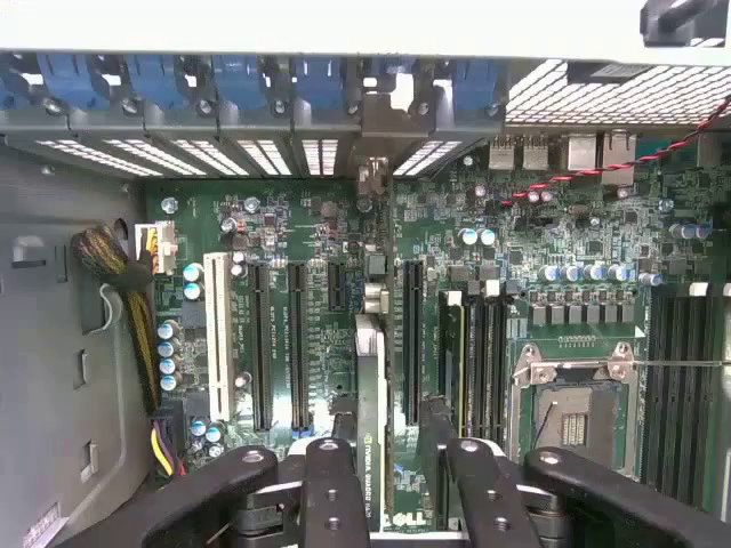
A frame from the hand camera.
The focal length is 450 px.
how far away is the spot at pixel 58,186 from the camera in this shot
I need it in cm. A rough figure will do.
16
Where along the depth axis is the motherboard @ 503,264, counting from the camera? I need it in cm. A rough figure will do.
25
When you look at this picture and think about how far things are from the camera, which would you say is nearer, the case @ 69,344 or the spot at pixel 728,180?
case @ 69,344
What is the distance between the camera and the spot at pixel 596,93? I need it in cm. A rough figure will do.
16
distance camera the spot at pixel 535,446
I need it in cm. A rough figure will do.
26
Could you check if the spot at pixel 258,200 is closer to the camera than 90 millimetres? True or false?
false
